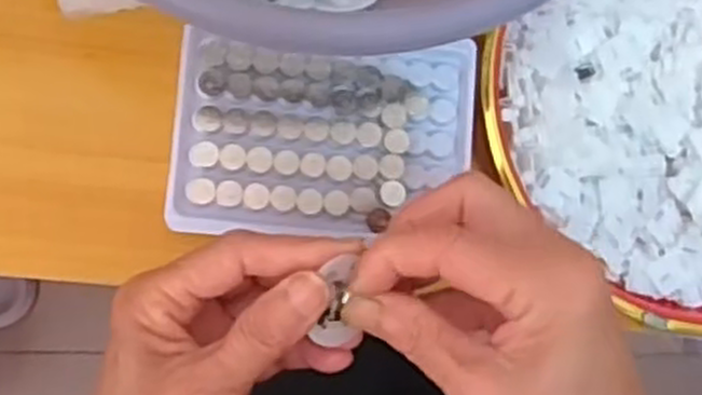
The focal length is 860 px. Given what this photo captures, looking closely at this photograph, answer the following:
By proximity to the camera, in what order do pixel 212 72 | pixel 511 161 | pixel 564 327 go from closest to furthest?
pixel 564 327 → pixel 212 72 → pixel 511 161

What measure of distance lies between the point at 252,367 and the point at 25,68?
192mm

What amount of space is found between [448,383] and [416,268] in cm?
3.8

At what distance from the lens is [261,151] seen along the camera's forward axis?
1.184 feet

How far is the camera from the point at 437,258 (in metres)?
0.274

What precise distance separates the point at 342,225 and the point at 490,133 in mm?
84

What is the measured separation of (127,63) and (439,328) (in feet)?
0.662

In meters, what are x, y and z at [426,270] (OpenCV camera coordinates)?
(0.024, 0.023, 0.277)

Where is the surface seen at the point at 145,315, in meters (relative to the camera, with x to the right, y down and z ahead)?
(-0.069, 0.039, 0.283)

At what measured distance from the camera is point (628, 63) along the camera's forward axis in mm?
418

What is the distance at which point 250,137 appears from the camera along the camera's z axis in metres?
0.367

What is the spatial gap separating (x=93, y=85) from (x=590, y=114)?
0.234 metres

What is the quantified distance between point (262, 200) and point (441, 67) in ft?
0.334

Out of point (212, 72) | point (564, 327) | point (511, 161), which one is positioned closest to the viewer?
point (564, 327)

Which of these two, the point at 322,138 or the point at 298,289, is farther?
the point at 322,138

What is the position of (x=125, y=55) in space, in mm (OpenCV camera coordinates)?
(-105, -66, 394)

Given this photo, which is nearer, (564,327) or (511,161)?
(564,327)

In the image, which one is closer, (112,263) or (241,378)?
(241,378)

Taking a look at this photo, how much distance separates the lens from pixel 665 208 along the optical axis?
0.426 m

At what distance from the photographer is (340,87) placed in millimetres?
373

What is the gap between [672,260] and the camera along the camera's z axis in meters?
0.422

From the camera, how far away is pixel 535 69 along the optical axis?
1.331ft

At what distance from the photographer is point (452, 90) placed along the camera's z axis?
0.388 m
